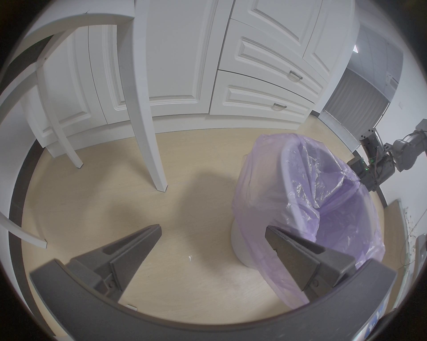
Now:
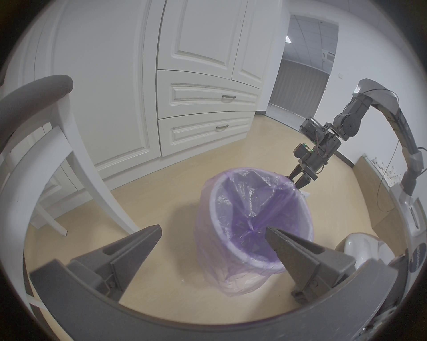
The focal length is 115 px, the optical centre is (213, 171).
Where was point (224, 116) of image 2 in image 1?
[285, 95]
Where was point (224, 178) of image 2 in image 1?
[297, 142]
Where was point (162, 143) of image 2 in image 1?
[214, 99]
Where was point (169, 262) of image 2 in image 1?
[181, 230]
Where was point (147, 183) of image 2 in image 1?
[184, 137]
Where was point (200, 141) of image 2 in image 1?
[253, 113]
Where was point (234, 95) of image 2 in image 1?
[301, 76]
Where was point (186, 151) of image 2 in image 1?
[235, 118]
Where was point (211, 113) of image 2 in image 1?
[274, 86]
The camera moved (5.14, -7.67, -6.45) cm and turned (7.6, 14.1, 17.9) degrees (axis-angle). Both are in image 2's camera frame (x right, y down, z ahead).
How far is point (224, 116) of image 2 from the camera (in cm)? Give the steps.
Same point in image 1: (285, 95)
Lens distortion: too large to triangulate
Depth by eye ≈ 66.0 cm
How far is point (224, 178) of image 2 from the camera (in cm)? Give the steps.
Same point in image 1: (297, 142)
Lens distortion: too large to triangulate
Depth by eye ≈ 25.1 cm
